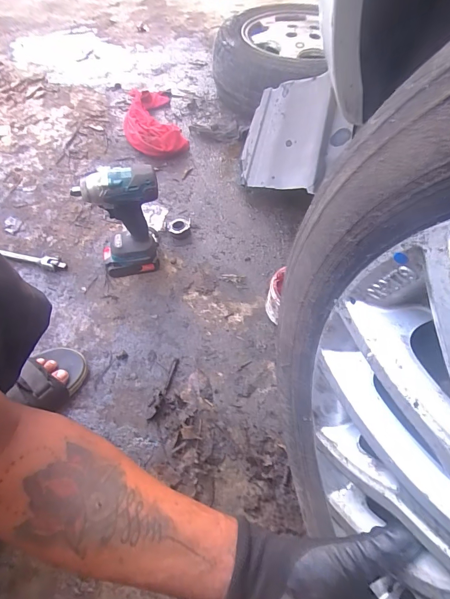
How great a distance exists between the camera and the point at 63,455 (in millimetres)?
264

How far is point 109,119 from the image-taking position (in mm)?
1042

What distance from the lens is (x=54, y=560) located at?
0.252 m

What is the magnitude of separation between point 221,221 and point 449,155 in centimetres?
71.1

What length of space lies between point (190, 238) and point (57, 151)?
51.8 centimetres

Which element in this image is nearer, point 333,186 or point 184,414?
point 333,186

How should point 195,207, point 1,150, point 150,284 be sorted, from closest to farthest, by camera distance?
point 150,284 < point 195,207 < point 1,150

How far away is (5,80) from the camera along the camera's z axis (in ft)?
3.775

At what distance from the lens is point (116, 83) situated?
1.151 m

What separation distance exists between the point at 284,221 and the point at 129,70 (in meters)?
0.930

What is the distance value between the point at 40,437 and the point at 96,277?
20.26 inches

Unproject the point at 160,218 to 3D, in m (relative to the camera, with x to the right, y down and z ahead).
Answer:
(-0.158, -0.198, 0.832)

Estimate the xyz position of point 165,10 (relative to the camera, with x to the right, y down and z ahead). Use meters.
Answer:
(-0.276, -1.336, 1.522)

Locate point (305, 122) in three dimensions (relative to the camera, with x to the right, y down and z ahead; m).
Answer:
(0.179, -0.394, 0.762)

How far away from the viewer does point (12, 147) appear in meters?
0.965

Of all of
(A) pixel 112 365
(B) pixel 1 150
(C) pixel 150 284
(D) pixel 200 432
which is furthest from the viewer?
(B) pixel 1 150

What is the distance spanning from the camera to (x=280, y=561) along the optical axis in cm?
26.4

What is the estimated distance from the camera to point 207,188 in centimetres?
89.2

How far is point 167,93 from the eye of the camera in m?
1.137

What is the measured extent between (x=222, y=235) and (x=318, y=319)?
0.557 metres

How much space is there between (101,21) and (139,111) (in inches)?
31.77

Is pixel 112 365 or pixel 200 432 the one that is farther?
pixel 112 365

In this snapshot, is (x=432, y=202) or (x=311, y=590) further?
(x=311, y=590)
